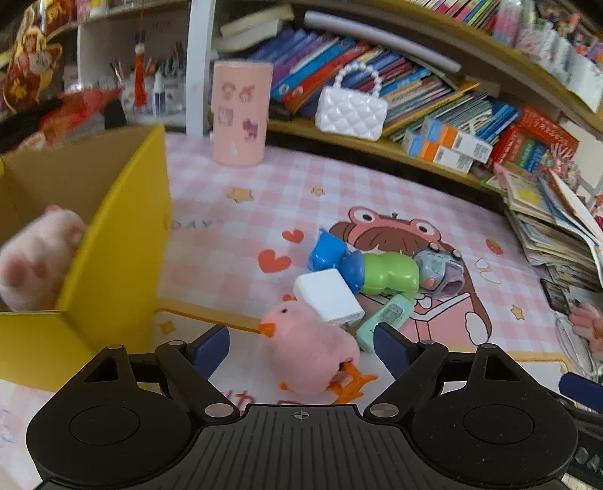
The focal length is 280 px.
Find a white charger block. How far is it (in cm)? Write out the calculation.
Position in the image: (328, 297)
Edges: (309, 273), (345, 328)
Size in pixels = √((345 - 309)² + (328 - 273)²) = 66 px
Physical size ≈ 5.6 cm
Distance = focal length · physical size / size in pixels = 280 · 5.6 / 66 = 23.8 cm
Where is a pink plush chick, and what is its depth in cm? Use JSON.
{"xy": [312, 350], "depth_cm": 16.7}
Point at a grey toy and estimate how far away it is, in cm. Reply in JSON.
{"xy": [441, 270], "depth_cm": 26.3}
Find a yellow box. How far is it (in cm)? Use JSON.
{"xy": [113, 256], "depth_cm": 13.2}
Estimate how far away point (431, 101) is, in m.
0.446
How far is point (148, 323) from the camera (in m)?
0.192
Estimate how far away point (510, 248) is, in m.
0.393
